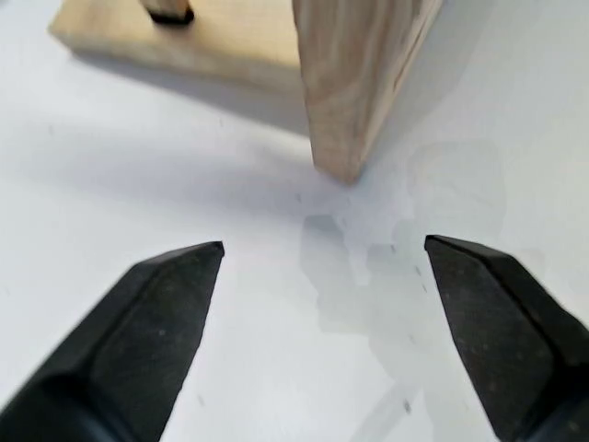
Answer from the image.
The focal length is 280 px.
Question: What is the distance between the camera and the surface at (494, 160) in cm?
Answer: 14.8 cm

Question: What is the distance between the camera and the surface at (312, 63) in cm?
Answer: 8.6 cm

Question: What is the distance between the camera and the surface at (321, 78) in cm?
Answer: 9.1 cm

